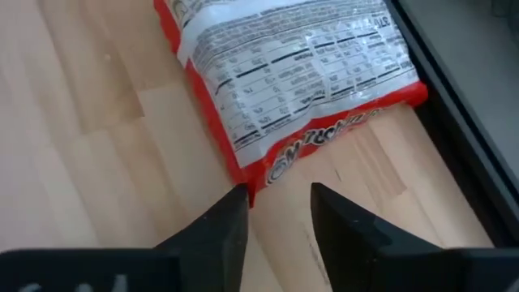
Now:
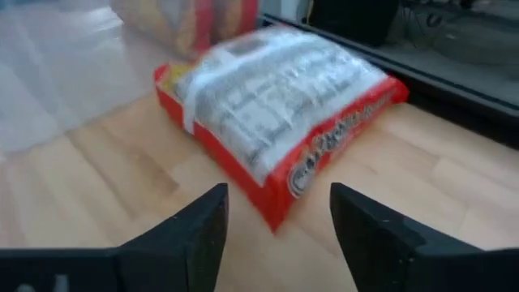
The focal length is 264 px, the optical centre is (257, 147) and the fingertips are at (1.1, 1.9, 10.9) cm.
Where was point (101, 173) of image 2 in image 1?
[64, 64]
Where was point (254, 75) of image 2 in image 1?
[275, 34]
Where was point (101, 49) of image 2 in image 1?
out of view
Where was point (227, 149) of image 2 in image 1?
[217, 111]
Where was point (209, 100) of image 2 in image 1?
[212, 49]
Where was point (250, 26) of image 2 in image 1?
out of view
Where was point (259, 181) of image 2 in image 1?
[240, 162]
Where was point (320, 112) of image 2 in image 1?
[327, 106]
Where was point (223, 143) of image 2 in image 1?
[215, 103]
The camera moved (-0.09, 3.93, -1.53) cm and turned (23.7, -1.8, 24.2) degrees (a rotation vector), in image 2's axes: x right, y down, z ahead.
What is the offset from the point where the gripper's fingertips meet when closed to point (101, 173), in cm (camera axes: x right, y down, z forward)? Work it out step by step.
Same point in image 1: (64, 64)
Lens distortion: small
Without the rotation = (64, 64) rotated by (-23.7, 1.8, -24.2) degrees = (79, 257)
Disparity in y = 257 - 173 = 84 px
Pixels from centre = 257 - 147 = 110 px
Depth = (focal length × move down - pixels from centre × move ahead) / disparity = (264 × 3.93 - 110 × (-1.53)) / 84 = (1037.52 - (-168.3)) / 84 = 1205.82 / 84 = 14.4 cm
Right of the camera = (x - centre x) × depth / focal length = (101 - 257) × 14.4 / 264 = -8.5 cm
Down from the camera = (y - centre y) × depth / focal length = (173 - 147) × 14.4 / 264 = 1.4 cm
Offset = (right, down, depth) - fingertips = (-8.5, 1.4, 14.4) - (1.1, 1.9, 10.9) = (-9.6, -0.5, 3.5) cm
If I closed now, would that point be between the fingertips? no
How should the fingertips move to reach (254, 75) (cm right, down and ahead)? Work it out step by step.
Same point in image 1: (275, 34)
Lens distortion: small
Without the rotation = (275, 34) rotated by (-23.7, 1.8, -24.2) degrees = (259, 147)
Disparity in y = 147 - 75 = 72 px
Pixels from centre = 147 - 147 = 0 px
Depth = (focal length × move down - pixels from centre × move ahead) / disparity = (264 × 3.93 - 0 × (-1.53)) / 72 = (1037.52 - 0) / 72 = 1037.52 / 72 = 14.4 cm
Right of the camera = (x - centre x) × depth / focal length = (254 - 257) × 14.4 / 264 = -0.2 cm
Down from the camera = (y - centre y) × depth / focal length = (75 - 147) × 14.4 / 264 = -3.9 cm
Offset = (right, down, depth) - fingertips = (-0.2, -3.9, 14.4) - (1.1, 1.9, 10.9) = (-1.3, -5.8, 3.5) cm
If I closed now, would that point be between the fingertips? no
